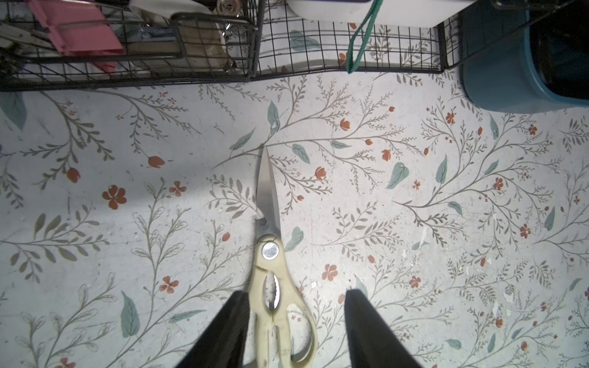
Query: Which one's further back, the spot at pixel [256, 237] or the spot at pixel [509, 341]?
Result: It's the spot at pixel [509, 341].
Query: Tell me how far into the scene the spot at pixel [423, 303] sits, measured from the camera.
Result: It's roughly 0.235 metres from the lens.
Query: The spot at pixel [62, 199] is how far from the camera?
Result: Approximately 0.155 metres.
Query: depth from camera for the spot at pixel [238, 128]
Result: The spot at pixel [238, 128] sits about 0.185 metres away.
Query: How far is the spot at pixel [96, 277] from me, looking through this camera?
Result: Looks like 0.161 metres.
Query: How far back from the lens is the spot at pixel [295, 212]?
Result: Its depth is about 0.199 metres.
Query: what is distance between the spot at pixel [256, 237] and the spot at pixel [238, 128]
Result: It's about 0.094 metres.
